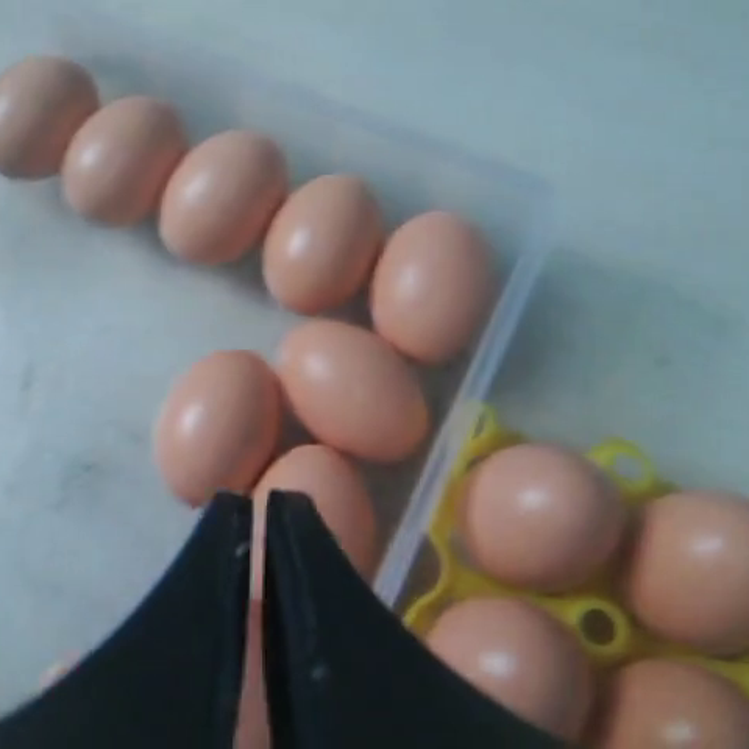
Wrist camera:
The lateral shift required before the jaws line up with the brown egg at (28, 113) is 8.7 cm left.
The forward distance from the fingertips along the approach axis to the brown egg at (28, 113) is 20.7 cm.
